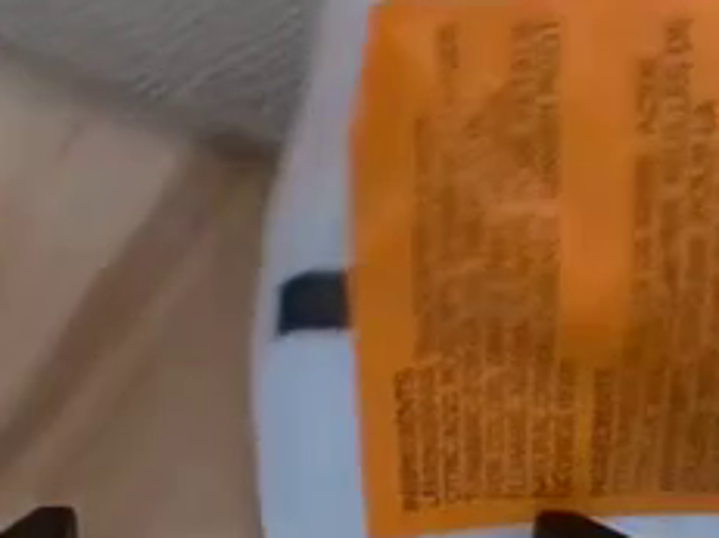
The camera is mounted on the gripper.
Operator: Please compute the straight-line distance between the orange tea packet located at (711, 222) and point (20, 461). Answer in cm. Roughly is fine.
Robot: 7 cm
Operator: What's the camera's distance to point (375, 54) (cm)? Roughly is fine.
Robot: 10 cm
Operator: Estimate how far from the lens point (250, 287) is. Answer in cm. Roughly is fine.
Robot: 11 cm
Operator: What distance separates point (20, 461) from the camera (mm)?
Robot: 107 mm
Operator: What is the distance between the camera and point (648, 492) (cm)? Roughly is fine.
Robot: 11 cm
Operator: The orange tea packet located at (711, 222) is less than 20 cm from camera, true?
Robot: yes
